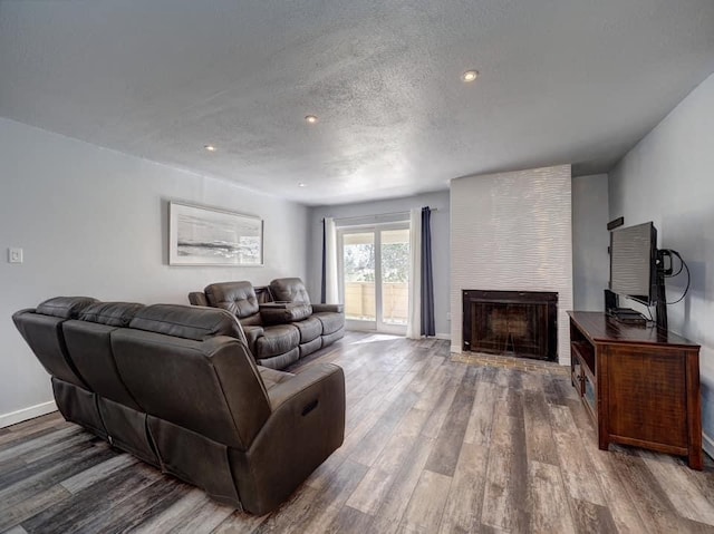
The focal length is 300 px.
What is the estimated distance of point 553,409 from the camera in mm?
2412

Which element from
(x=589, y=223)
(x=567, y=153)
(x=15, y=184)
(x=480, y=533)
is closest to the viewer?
(x=480, y=533)

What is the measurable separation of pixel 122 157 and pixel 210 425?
3.09m

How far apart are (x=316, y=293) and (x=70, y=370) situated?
13.5 ft

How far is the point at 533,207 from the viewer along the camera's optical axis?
141 inches

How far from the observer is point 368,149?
118 inches

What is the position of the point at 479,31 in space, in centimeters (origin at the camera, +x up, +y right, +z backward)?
(117, 61, -147)

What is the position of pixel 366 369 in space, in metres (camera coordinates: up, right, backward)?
(-1.18, 0.11, -3.41)

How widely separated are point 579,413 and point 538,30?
8.63ft

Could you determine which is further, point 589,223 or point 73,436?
point 589,223

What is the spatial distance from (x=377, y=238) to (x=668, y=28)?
4.09 meters

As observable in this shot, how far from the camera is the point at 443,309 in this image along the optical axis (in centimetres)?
477

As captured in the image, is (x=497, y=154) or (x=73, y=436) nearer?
(x=73, y=436)

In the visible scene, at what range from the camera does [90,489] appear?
1.58 meters

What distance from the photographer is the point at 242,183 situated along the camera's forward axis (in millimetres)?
4168

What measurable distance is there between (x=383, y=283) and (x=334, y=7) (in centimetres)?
426

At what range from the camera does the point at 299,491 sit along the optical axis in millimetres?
1567

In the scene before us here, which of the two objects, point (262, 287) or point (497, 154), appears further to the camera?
point (262, 287)

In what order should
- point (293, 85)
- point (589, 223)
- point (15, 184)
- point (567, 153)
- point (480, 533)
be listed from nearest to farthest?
point (480, 533) < point (293, 85) < point (15, 184) < point (567, 153) < point (589, 223)

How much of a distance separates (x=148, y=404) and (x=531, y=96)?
2954 mm

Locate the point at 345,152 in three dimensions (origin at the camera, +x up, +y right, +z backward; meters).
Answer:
(1.17, -0.12, -3.03)

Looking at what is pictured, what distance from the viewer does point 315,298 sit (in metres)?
5.82

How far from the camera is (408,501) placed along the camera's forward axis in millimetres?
1479
